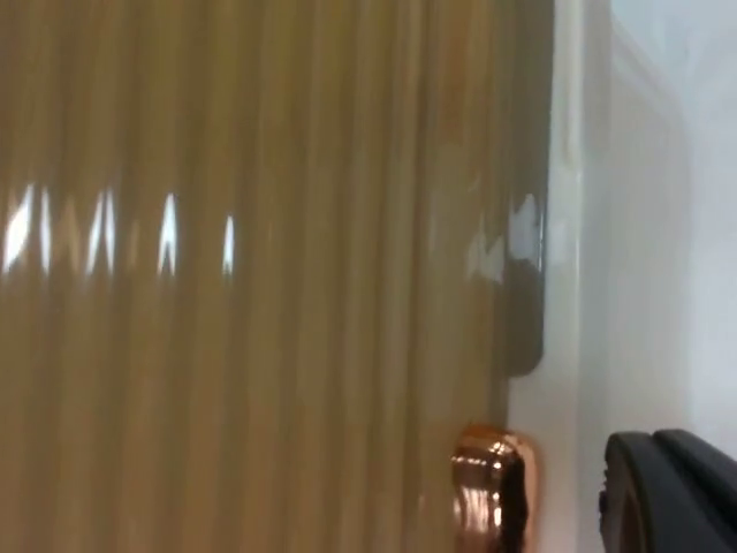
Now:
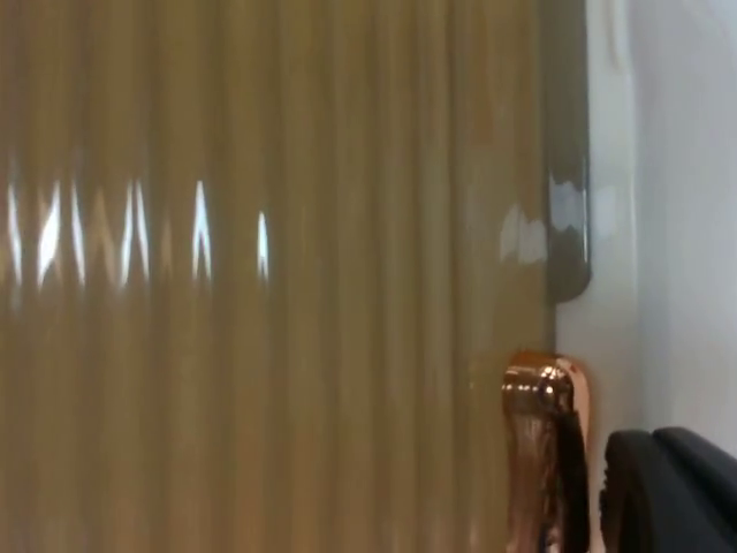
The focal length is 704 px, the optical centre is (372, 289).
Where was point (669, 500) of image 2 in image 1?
on the gripper
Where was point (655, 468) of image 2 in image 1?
on the gripper
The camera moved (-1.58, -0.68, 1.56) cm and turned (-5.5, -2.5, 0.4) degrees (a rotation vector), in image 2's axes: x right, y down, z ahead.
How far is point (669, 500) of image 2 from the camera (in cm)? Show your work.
Match in image 1: it moves with the camera, so can't triangulate
Depth ≈ 11.6 cm
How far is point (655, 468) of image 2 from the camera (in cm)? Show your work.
Match in image 1: it moves with the camera, so can't triangulate
Depth ≈ 12.8 cm
